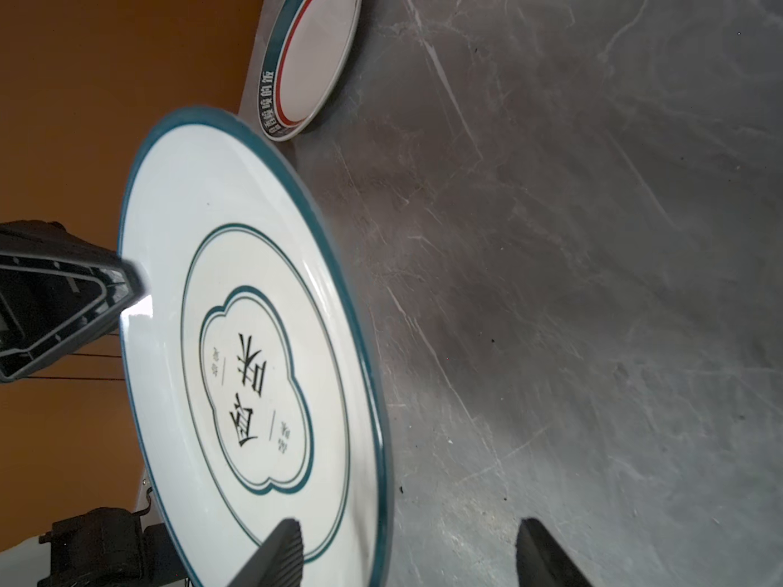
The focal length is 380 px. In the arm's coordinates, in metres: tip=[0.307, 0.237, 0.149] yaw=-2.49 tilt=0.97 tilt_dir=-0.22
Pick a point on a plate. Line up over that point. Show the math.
Plate: pixel (247, 360)
Going straight down, the gripper lands at: (403, 537)
Gap right in the image ≈ -0.065 m
Gap up in the image ≈ 0.046 m
Image right, in the arm's axes = (cos(yaw), sin(yaw)) = (cos(-2.49), sin(-2.49)) = (-0.795, -0.606)
Image up, in the arm's axes = (-sin(yaw), cos(yaw)) = (0.606, -0.795)
Move = gap right * image right + gap up * image up = -0.065 * (-0.795, -0.606) + 0.046 * (0.606, -0.795) = (0.080, 0.003) m
Target = tip + move = (0.307, 0.237) + (0.080, 0.003) = (0.387, 0.240) m
Length of the move = sqrt(0.080^2 + 0.003^2) = 0.080 m
Lined up to begin with (within 0.02 m)? 0.080 >= 0.02, so no
